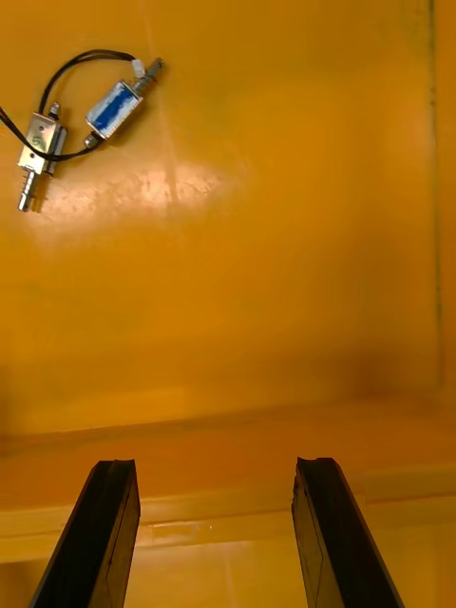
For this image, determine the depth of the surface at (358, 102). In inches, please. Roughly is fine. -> 8
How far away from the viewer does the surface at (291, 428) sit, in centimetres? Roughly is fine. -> 22
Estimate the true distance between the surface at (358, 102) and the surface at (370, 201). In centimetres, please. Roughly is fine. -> 6
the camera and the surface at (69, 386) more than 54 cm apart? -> No
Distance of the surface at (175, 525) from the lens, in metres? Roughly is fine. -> 0.19
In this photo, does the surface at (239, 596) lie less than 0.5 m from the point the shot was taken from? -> Yes
